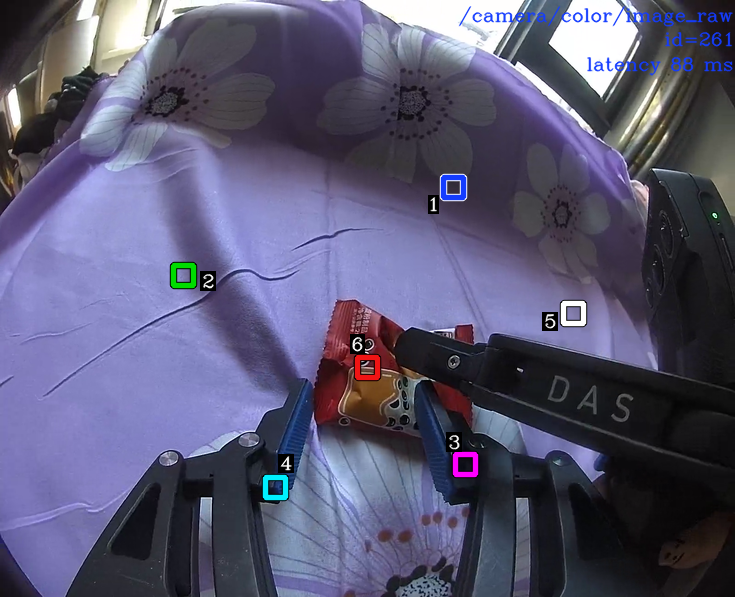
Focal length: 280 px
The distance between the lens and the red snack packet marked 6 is 118 mm.
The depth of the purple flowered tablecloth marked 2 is 119 mm.
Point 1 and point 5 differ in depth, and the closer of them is point 5.
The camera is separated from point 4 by 63 mm.
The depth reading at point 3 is 71 mm.
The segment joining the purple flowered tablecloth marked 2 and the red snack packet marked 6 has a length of 100 mm.
